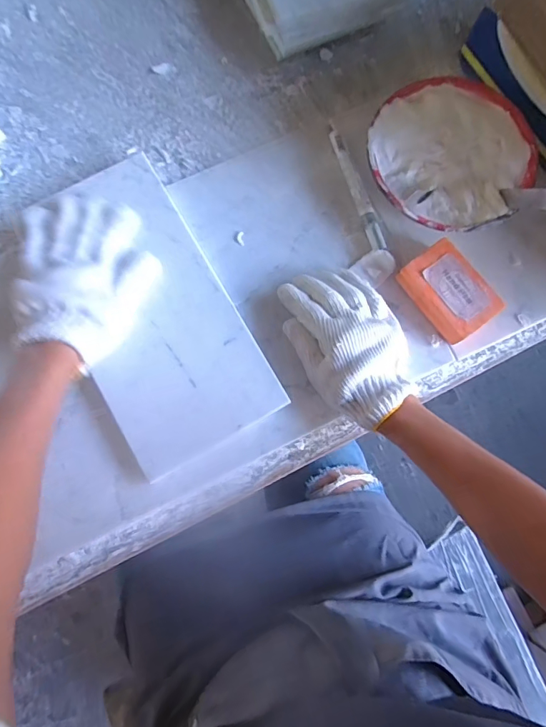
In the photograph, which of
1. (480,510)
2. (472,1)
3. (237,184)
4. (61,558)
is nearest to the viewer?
(480,510)

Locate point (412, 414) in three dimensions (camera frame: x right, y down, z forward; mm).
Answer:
(124, 45, 396)

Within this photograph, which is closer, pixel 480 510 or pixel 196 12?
pixel 480 510

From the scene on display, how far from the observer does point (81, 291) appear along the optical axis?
0.40 m

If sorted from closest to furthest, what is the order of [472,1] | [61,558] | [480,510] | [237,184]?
[480,510] < [61,558] < [237,184] < [472,1]

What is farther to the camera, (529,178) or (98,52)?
(98,52)

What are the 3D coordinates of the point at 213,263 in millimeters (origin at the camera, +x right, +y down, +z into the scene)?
(-61, -103, 457)

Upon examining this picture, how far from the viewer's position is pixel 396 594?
1.512 feet

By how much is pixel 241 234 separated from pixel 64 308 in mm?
192

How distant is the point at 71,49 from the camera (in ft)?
1.72

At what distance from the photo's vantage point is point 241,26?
1.761 feet

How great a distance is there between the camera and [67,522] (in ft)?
1.39

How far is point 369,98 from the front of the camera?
1.689ft

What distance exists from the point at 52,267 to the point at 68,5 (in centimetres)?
36.5

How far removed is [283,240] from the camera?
476mm

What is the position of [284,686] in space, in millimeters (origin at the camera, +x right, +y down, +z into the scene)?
(10, 267, 368)

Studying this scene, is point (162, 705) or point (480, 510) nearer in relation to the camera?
point (480, 510)

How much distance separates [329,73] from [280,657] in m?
0.62

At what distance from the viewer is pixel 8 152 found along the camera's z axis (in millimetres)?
496

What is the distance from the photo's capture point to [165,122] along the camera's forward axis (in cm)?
51.0

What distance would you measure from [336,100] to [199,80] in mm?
163

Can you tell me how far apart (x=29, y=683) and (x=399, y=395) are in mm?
1260

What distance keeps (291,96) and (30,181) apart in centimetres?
31.1
